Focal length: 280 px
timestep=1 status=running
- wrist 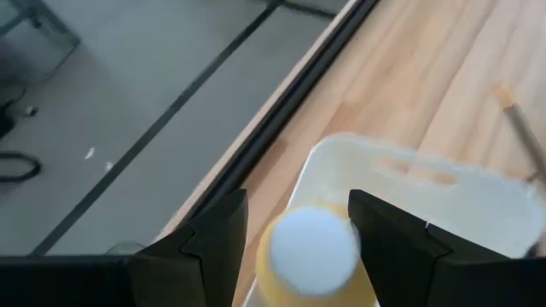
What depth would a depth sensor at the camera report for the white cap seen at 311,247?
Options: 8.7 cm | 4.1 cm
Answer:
8.7 cm
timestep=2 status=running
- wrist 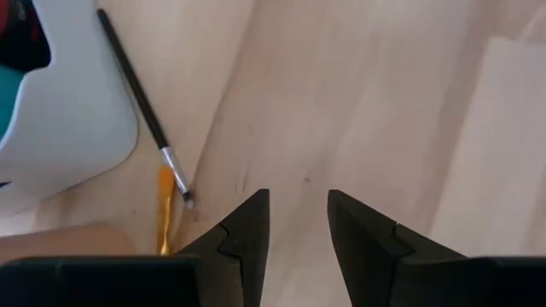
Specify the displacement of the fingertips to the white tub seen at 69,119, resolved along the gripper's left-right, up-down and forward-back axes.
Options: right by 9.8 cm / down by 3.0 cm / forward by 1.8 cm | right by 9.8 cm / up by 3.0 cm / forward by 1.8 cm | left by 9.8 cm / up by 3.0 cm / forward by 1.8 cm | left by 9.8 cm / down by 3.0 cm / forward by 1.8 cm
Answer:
left by 9.8 cm / up by 3.0 cm / forward by 1.8 cm
